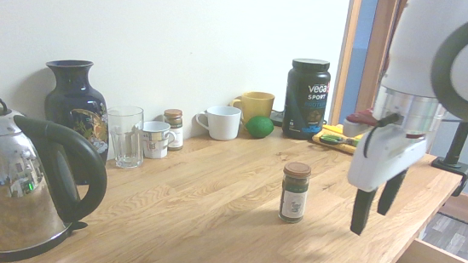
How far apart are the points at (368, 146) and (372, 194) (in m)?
0.094
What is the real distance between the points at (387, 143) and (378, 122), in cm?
3.0
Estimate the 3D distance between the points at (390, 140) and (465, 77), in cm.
12.7
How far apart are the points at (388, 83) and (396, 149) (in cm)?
9.0
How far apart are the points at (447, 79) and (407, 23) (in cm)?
12.7
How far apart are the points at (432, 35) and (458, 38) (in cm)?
8.6
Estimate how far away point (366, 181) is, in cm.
43.4
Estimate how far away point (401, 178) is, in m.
0.546
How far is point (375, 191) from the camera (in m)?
0.482
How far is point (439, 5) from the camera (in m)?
0.377
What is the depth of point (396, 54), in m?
0.425
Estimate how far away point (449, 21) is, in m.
0.378
